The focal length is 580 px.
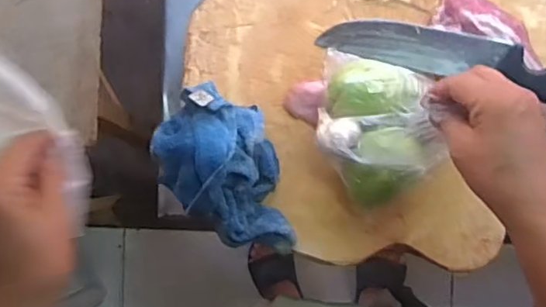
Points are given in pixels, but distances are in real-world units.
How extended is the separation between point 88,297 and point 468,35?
1.061m

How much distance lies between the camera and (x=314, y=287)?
1.391 meters

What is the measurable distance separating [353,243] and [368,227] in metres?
0.024

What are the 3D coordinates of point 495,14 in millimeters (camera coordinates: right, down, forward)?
(230, -145, 636)

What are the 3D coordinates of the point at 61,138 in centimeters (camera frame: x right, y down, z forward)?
(-14.9, -1.0, 39.9)

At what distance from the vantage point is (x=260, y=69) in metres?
0.659

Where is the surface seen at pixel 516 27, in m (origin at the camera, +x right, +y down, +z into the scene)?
(0.251, -0.130, 0.632)

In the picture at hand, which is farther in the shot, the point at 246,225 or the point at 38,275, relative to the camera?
the point at 246,225

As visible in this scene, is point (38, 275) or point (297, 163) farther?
point (297, 163)

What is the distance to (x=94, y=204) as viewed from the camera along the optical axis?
1321 millimetres

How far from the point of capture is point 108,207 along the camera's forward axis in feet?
4.407

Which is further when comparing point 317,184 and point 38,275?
point 317,184

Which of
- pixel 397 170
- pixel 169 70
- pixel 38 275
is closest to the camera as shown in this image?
pixel 38 275

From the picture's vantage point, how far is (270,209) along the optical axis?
0.635 m

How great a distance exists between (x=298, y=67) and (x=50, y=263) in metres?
0.374

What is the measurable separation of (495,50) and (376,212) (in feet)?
0.685

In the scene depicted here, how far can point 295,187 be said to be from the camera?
64.7cm

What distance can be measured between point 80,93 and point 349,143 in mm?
297

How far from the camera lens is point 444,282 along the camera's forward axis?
137.3 cm

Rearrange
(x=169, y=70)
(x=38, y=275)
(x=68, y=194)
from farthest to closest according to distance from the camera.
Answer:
(x=169, y=70) > (x=68, y=194) > (x=38, y=275)

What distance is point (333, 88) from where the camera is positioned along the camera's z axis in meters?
0.606

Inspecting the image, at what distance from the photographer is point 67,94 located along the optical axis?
0.627 m

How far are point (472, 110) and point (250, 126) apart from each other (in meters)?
0.250
